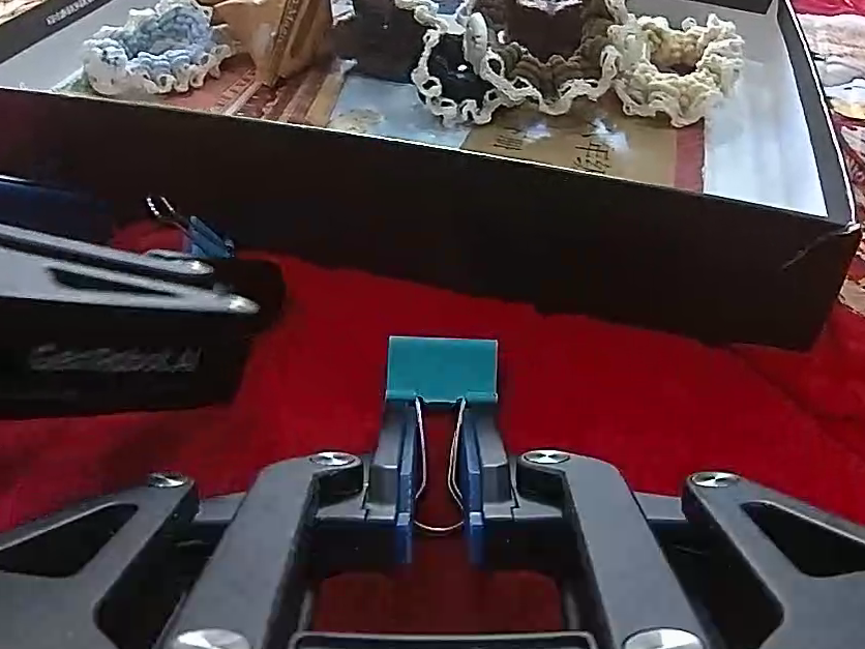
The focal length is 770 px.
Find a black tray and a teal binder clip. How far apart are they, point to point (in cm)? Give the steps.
Black tray: at (342, 217), depth ≈ 20.8 cm
Teal binder clip: at (441, 367), depth ≈ 17.0 cm
Difference in the image plane ≈ 4.3 cm
Depth difference = 20.8 − 17.0 = 3.8 cm
Total distance = √(difference in the image plane² + depth difference²) = √(4.3² + 3.8²) = 5.7 cm
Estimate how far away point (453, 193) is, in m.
0.19
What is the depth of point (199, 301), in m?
0.14
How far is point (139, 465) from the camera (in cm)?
15.7
